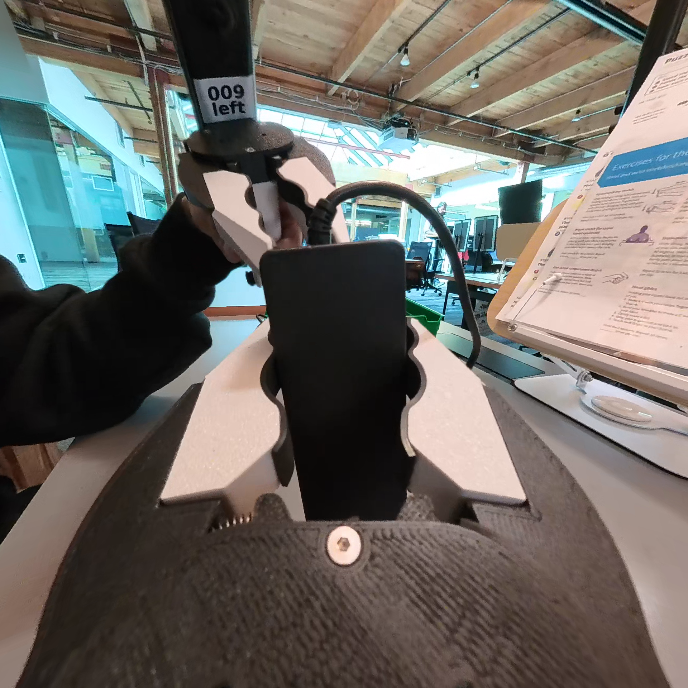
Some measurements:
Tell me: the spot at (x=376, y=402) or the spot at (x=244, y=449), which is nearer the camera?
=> The spot at (x=244, y=449).
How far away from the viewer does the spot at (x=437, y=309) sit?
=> 4547 millimeters.
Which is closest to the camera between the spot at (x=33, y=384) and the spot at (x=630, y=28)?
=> The spot at (x=33, y=384).
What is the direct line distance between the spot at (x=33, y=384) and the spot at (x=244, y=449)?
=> 295 millimeters.
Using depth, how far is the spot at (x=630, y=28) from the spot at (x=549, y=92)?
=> 2396 millimeters.
